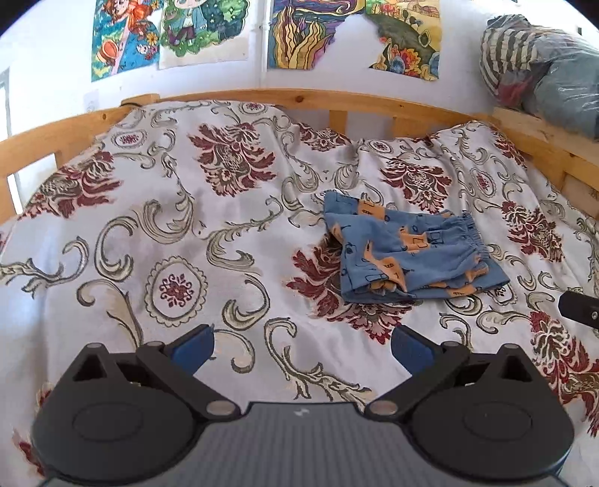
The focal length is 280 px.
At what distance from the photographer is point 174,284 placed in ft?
0.844

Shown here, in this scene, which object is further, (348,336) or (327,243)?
(327,243)

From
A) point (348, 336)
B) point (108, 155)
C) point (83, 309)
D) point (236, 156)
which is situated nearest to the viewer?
point (83, 309)

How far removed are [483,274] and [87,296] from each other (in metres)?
0.425

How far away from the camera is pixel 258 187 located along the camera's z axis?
0.437m

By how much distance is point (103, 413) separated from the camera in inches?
1.80

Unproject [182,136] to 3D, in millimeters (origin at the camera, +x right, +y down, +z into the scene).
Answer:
(-202, -208, 405)

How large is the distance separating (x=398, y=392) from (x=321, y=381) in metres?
0.150

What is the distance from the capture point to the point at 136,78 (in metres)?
0.574

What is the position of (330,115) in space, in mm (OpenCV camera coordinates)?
(73, -389, 674)

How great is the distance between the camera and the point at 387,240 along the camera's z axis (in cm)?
33.0

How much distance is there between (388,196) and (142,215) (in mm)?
387

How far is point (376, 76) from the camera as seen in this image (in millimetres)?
670

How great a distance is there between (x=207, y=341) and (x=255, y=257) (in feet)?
0.681

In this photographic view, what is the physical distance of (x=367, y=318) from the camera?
0.867ft

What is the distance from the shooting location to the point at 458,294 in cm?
28.5

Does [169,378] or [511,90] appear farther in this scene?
[511,90]
